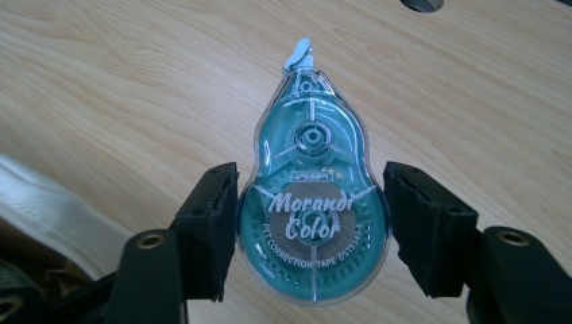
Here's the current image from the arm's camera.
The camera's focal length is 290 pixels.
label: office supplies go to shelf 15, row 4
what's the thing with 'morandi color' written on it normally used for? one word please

correcting

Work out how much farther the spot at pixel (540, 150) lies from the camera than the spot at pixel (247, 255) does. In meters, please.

That's about 0.155m.

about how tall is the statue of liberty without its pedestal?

it's about 46 metres tall from its base to the torch.

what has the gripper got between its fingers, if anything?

it's got a teal correction tape dispenser between its fingers.

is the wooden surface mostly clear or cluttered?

mostly clear

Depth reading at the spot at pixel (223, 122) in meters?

I'd say 0.245m.

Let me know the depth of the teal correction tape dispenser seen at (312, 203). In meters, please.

0.083m, roughly.

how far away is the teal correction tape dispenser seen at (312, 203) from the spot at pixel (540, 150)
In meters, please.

About 0.258m.

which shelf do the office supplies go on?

shelf 15

